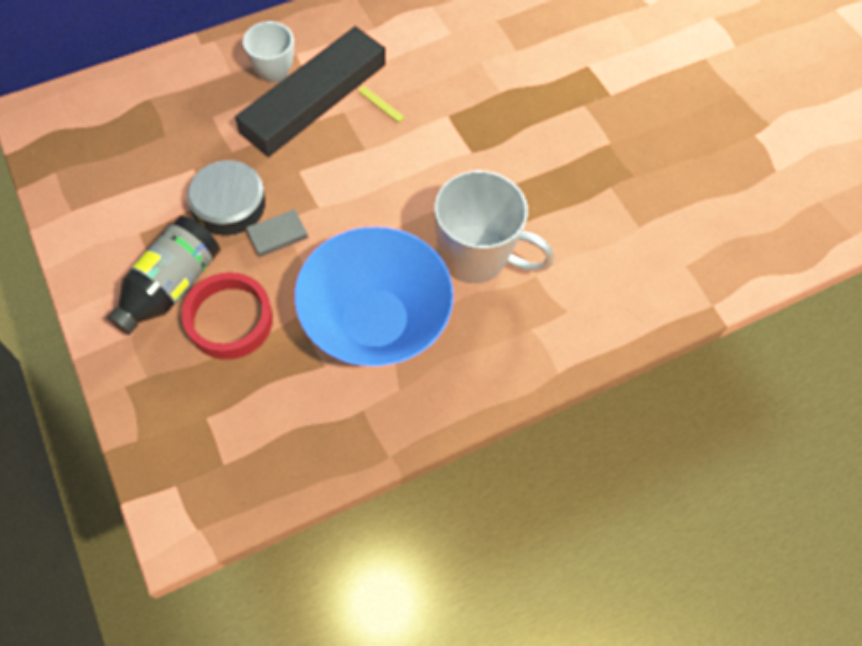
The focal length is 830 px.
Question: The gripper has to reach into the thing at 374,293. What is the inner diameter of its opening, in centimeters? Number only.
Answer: 15.5

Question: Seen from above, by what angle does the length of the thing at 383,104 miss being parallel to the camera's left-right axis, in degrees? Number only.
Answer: 43

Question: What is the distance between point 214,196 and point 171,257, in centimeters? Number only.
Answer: 10.0

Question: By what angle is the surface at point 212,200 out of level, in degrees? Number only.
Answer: 0

